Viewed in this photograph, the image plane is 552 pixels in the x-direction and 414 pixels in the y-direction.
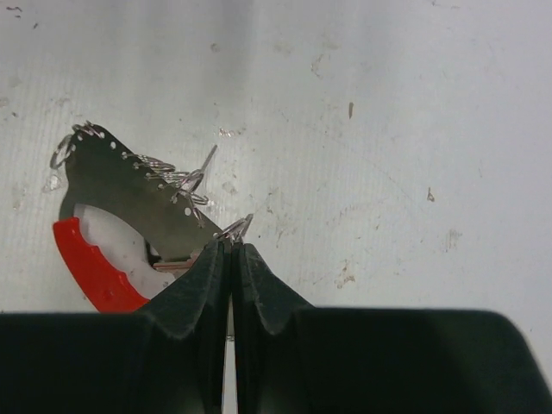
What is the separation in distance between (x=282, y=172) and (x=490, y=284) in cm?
19.4

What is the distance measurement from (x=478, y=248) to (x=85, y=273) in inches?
11.50

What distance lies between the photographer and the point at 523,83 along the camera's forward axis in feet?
1.125

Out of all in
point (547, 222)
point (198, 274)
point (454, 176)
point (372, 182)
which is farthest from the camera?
point (547, 222)

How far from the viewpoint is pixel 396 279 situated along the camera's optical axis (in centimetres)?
29.0

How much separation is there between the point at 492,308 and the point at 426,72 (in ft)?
0.644

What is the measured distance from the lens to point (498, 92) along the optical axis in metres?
0.334

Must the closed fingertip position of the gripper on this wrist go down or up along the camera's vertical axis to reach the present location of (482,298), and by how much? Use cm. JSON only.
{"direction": "down", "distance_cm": 5.5}

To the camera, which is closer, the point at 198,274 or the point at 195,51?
the point at 198,274

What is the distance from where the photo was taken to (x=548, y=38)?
0.355m

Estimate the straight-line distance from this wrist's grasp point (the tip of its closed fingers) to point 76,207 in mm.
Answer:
129

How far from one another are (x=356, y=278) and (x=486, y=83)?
20.1cm

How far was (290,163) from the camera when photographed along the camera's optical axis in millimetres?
270

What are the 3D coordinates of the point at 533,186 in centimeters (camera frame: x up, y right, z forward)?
(1.7, 21.6, 33.7)

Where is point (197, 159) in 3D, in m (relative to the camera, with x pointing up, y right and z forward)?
(0.032, -0.053, 0.250)

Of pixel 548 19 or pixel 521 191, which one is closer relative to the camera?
pixel 521 191

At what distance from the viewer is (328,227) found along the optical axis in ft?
0.905

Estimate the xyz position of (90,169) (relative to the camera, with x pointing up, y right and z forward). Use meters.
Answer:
(0.021, -0.104, 0.200)

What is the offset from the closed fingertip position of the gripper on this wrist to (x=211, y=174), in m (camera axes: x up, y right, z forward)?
(0.040, -0.026, 0.104)

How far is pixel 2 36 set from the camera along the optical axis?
0.709 feet

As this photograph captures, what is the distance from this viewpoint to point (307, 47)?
282 mm

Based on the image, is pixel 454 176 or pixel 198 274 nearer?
pixel 198 274

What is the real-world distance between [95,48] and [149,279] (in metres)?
0.155

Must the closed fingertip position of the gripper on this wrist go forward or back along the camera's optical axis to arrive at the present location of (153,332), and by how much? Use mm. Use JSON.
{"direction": "back", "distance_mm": 110}

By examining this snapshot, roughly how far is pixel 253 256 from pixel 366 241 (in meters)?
0.177

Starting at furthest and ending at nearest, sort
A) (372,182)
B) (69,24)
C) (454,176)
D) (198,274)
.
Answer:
(454,176)
(372,182)
(69,24)
(198,274)

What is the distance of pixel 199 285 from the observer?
96 mm
